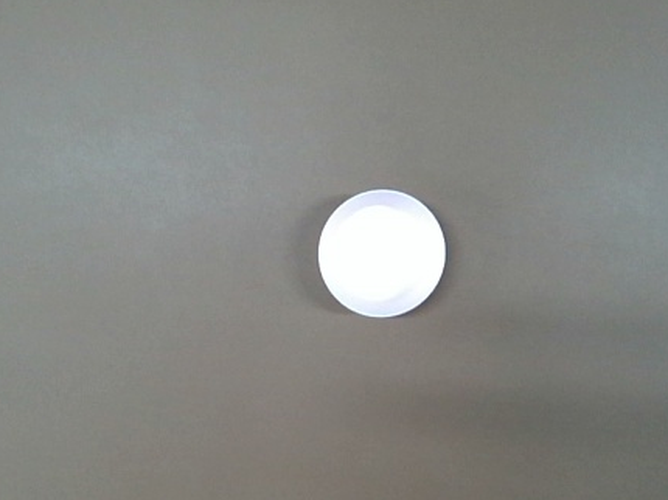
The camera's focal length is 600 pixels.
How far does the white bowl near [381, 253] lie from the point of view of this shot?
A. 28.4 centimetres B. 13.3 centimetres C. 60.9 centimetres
C. 60.9 centimetres
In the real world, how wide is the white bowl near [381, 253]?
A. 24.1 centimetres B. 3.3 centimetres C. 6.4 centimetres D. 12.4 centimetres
D. 12.4 centimetres
